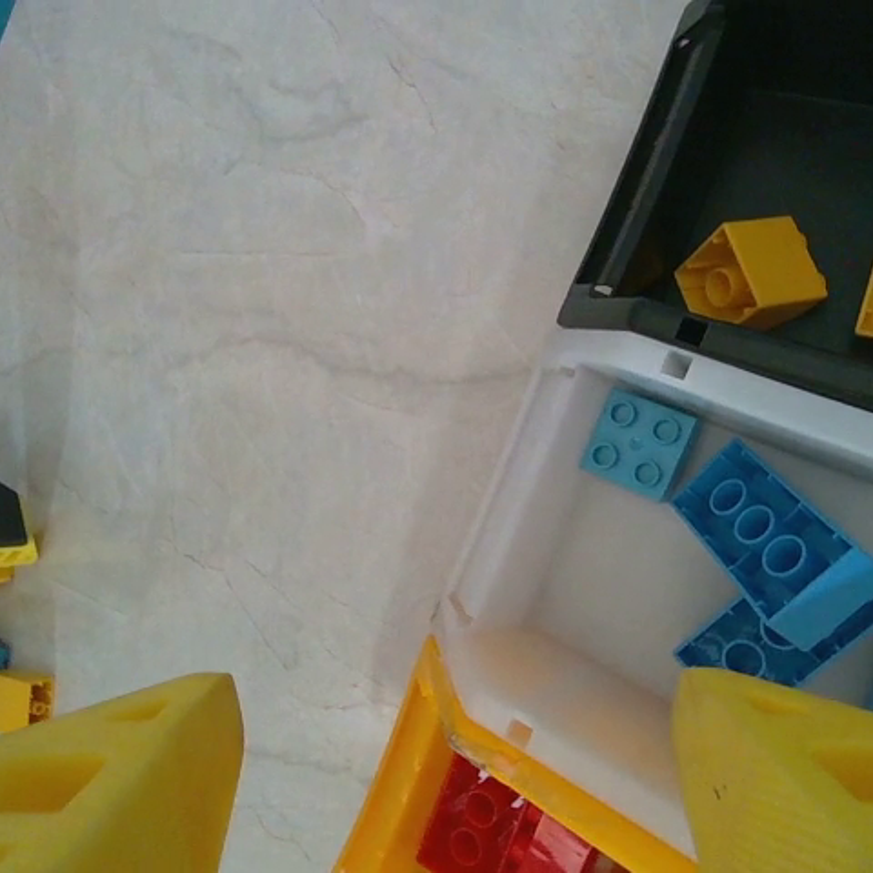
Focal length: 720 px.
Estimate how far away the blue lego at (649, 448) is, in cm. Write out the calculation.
Actual span ≈ 3.1 cm
Edge pixels: (597, 425), (680, 462)
Span in the image = √((680 - 597)² + (462 - 425)²) = 91 px
Depth = focal length · actual span / span in the image = 720 · 3.1 / 91 = 24.5 cm
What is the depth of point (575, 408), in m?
0.243
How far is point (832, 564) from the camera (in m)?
0.186
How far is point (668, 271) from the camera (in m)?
0.262
